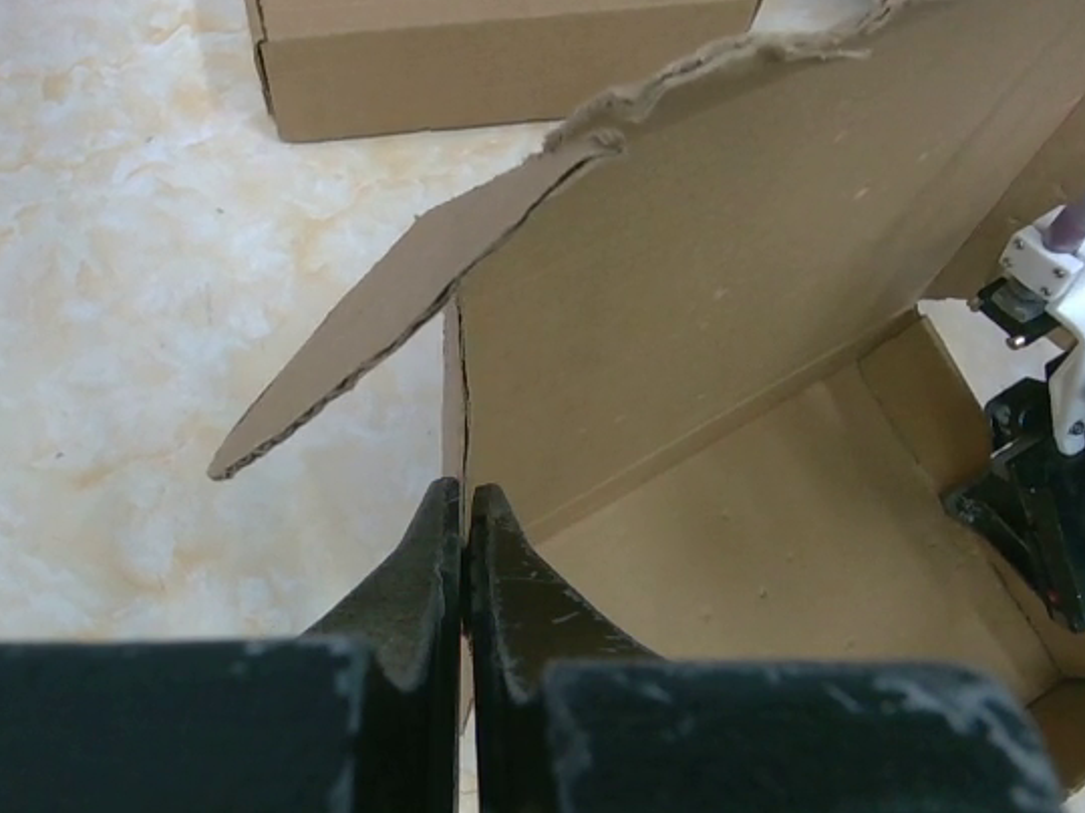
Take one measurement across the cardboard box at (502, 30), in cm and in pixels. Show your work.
Physical span ≈ 25.6 cm
Endpoints: (252, 30), (743, 30)
Span in the image = 743 − 252 = 491 px
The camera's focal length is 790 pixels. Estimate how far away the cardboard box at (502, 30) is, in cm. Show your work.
Depth = focal length × physical span ÷ span in the image = 790 × 25.6 ÷ 491 = 41.2 cm
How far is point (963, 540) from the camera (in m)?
0.38
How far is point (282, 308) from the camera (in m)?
0.39
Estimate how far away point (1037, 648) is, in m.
0.36
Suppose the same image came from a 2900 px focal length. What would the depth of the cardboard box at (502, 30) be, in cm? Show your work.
Depth = focal length × physical span ÷ span in the image = 2900 × 25.6 ÷ 491 = 151.2 cm
